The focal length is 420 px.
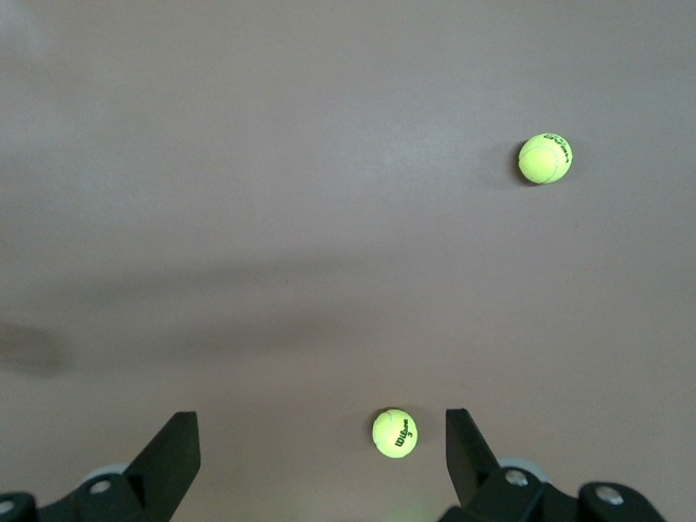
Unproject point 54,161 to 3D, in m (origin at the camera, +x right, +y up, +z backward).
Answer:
(-0.434, 0.149, -0.611)

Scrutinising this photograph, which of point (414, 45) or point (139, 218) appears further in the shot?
point (139, 218)

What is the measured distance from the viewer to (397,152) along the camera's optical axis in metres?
0.603

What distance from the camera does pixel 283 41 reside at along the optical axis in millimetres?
582

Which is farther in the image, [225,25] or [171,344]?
[171,344]

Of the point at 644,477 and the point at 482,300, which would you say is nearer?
the point at 482,300

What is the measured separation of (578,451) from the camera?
0.673 meters

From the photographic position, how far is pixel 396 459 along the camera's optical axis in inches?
26.77

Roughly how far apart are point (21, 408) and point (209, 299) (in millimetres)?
365

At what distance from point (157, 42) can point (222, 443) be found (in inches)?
24.09

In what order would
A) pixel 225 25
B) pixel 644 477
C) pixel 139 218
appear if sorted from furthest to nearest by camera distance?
pixel 644 477, pixel 139 218, pixel 225 25

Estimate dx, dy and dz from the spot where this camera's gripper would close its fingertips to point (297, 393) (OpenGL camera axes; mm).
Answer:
(-73, -146, -500)

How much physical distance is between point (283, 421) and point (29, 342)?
0.418 meters

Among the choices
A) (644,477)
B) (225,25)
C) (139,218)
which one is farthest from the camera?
(644,477)

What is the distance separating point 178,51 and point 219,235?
26.3 centimetres

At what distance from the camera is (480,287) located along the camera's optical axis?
24.91 inches

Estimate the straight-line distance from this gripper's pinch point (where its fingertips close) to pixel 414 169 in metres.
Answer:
0.495

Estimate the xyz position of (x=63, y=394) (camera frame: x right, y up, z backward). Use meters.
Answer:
(-0.461, -0.211, -0.670)

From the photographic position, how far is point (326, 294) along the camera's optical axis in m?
0.638

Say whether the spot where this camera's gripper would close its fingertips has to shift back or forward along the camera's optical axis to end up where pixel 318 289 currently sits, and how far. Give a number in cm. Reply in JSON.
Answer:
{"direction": "forward", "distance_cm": 47.3}

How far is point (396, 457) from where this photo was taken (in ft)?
2.035

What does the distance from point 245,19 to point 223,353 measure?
48.9cm

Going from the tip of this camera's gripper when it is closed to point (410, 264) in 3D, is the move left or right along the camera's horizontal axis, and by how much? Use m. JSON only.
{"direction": "right", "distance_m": 0.100}

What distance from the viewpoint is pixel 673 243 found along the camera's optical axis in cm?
61.7

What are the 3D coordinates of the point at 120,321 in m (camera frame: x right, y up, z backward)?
(-0.357, -0.091, -0.649)

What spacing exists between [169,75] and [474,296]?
54.7cm

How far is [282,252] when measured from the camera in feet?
2.063
